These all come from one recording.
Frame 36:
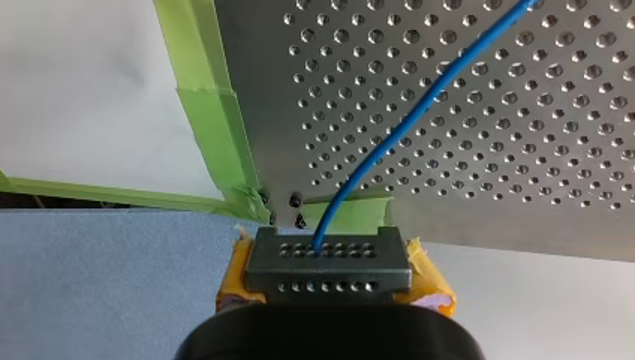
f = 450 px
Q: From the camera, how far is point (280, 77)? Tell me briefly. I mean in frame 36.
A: The camera is 306 millimeters from point (280, 77).
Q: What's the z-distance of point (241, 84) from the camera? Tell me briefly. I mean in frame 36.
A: It's about 319 millimeters away.
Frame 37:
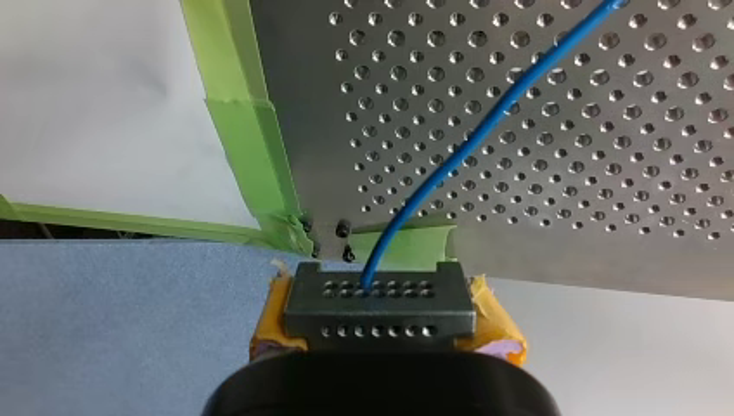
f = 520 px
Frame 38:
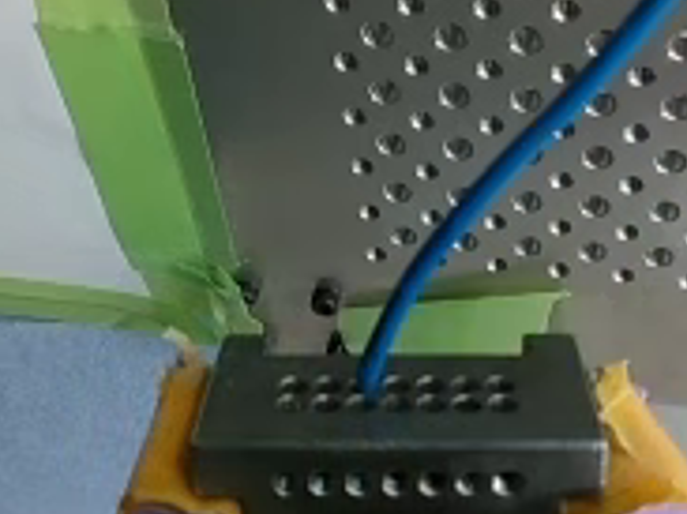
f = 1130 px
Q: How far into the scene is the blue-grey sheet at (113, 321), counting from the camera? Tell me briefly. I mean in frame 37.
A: Roughly 533 millimeters from the viewpoint.
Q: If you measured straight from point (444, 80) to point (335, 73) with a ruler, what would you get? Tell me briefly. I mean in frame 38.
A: Somewhere around 32 millimeters.
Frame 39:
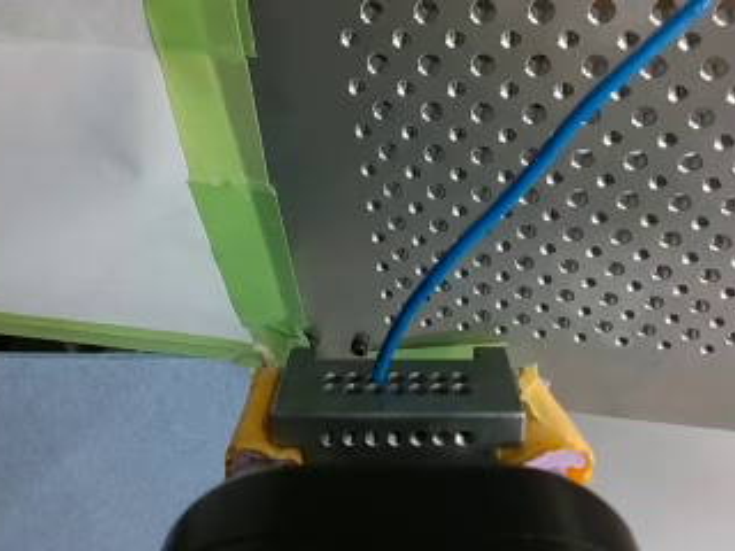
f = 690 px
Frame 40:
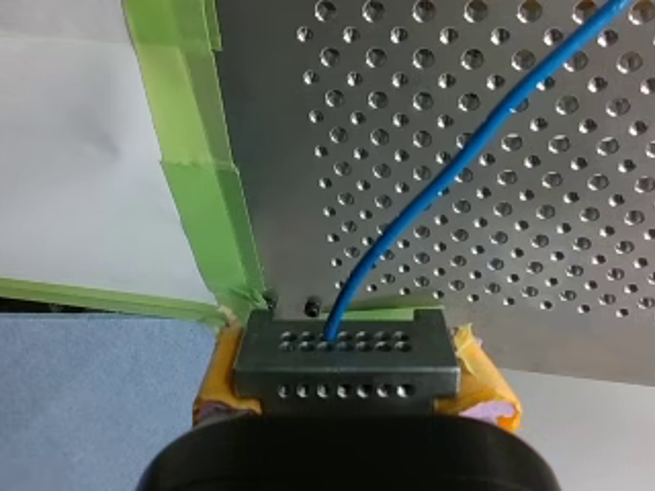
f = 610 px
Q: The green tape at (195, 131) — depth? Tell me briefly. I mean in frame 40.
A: That's 328 millimeters.
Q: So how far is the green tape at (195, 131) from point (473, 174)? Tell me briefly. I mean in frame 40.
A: Around 146 millimeters, point to point.
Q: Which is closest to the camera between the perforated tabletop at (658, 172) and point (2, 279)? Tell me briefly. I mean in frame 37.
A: The perforated tabletop at (658, 172) is the nearer one.
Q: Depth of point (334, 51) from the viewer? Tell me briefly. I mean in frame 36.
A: Approximately 283 millimeters.
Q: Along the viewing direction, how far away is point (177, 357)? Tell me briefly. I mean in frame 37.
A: I'd say 569 millimeters.
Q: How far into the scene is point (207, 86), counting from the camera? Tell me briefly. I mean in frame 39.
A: Close to 306 millimeters.
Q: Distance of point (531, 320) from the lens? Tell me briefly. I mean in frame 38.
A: Maybe 381 millimeters.
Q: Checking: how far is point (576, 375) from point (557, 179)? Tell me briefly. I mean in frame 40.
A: It's about 167 millimeters.
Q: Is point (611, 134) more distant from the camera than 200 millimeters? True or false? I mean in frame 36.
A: true
